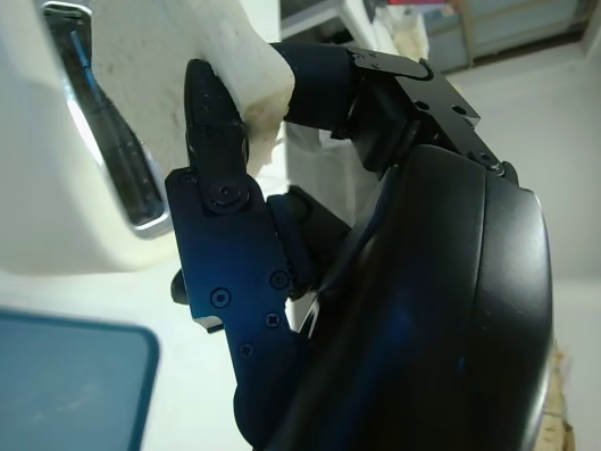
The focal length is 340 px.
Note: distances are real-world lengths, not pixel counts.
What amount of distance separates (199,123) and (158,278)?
1.202 ft

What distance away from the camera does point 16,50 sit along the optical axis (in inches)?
6.51

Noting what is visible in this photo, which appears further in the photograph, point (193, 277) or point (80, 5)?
point (80, 5)

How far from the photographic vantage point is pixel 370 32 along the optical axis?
1374 mm

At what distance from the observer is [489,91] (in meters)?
4.400

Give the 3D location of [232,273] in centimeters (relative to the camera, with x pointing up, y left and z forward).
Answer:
(-1.0, 1.5, 7.5)

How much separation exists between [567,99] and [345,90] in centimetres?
508.7

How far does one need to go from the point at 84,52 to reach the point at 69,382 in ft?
0.956

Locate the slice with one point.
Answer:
(166, 42)

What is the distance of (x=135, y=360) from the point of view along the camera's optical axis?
0.381 meters

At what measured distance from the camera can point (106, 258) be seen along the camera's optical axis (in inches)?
7.91

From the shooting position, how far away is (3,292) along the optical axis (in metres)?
0.286

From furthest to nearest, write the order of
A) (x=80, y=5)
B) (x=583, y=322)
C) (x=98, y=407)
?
(x=583, y=322)
(x=98, y=407)
(x=80, y=5)

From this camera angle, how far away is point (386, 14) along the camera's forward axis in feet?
5.203

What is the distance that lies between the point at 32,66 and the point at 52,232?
0.091 m

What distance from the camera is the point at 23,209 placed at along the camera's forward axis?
0.694 ft

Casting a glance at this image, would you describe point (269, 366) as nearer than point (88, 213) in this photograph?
Yes

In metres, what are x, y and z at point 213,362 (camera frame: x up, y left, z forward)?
(-0.191, 0.121, 0.479)
